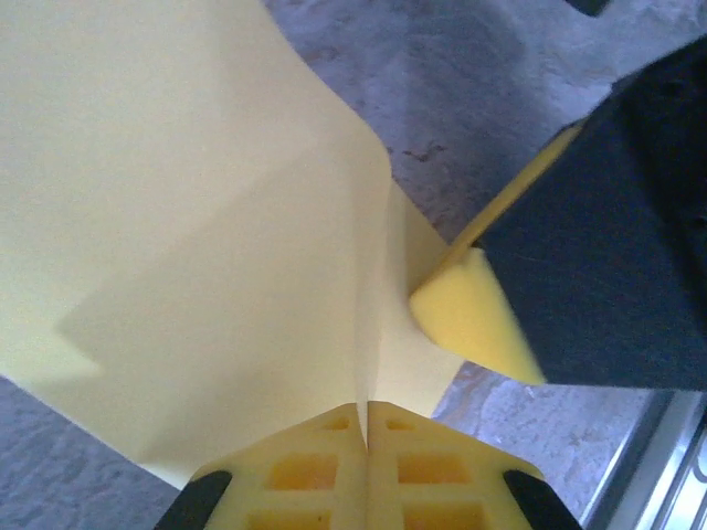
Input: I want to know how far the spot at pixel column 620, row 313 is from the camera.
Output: The spot at pixel column 620, row 313 sits about 3.3 in away.
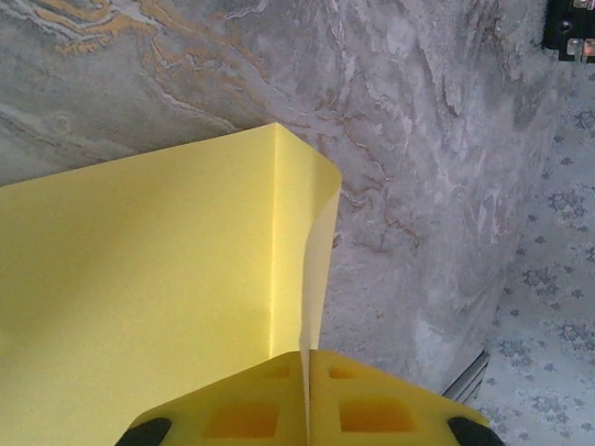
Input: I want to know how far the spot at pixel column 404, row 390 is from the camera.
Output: The spot at pixel column 404, row 390 sits about 2.9 in away.
